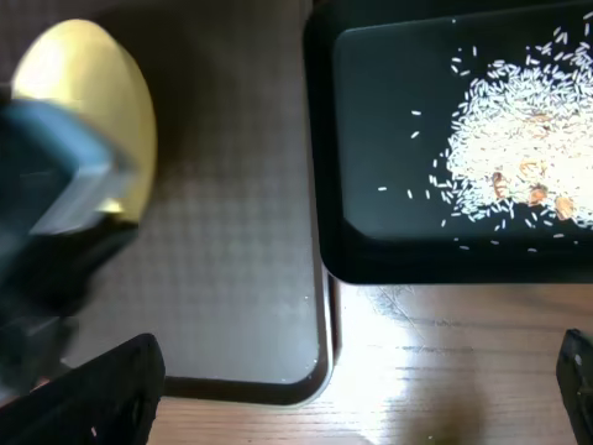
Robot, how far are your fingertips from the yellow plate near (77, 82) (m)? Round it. 0.26m.
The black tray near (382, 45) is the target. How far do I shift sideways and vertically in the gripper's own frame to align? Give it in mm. 20mm to the right and 67mm up.
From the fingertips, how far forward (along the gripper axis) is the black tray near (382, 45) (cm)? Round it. 23cm.
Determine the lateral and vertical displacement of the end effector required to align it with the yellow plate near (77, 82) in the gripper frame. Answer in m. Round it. 0.17m to the left and 0.05m up.
